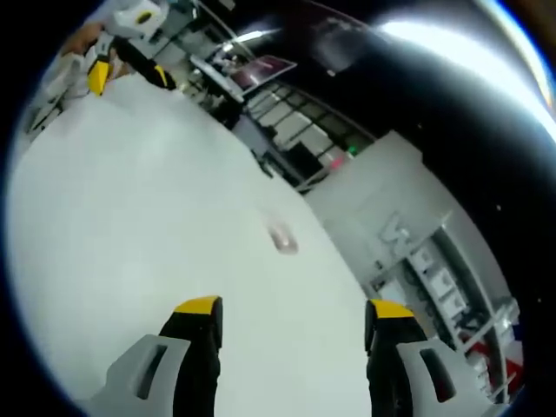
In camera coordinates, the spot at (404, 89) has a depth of 194 cm.
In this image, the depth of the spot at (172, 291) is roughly 13 cm.
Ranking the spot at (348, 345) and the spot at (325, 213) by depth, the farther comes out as the spot at (325, 213).
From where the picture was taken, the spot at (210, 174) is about 33 cm away.
